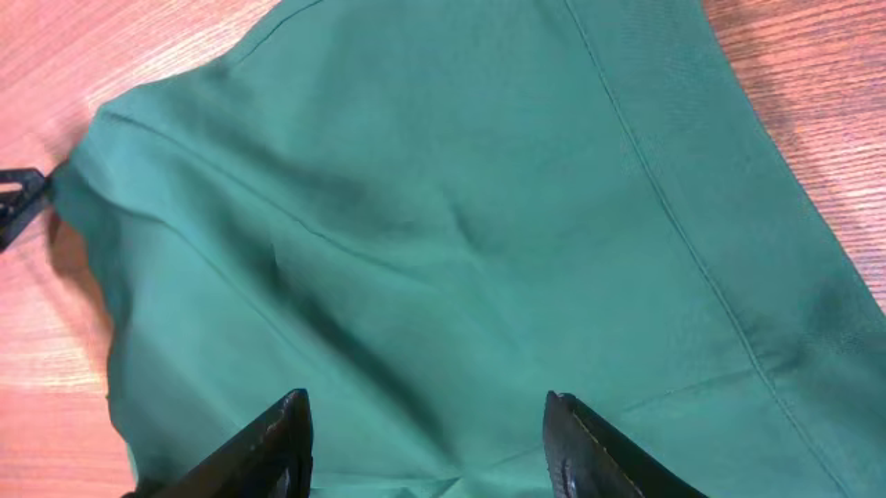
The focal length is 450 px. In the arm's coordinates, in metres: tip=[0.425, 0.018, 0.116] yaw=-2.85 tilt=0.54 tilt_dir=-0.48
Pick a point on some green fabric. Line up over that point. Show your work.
Green fabric: at (450, 209)
Going straight down, the gripper lands at: (545, 309)
Offset right in the image ≈ -0.048 m
Offset up in the image ≈ 0.046 m
Image right, in the arm's axes = (cos(yaw), sin(yaw)) = (cos(-2.85), sin(-2.85)) = (-0.958, -0.287)
Image up, in the arm's axes = (-sin(yaw), cos(yaw)) = (0.287, -0.958)
Move = offset right × image right + offset up × image up = -0.048 × (-0.958, -0.287) + 0.046 × (0.287, -0.958) = (0.059, -0.030) m
Target = tip + move = (0.425, 0.018) + (0.059, -0.030) = (0.484, -0.012) m
Distance to move = √(0.059² + (-0.030)²) = 0.066 m
Lined up before the move (within 0.02 m)? 0.066 ≥ 0.02, so no
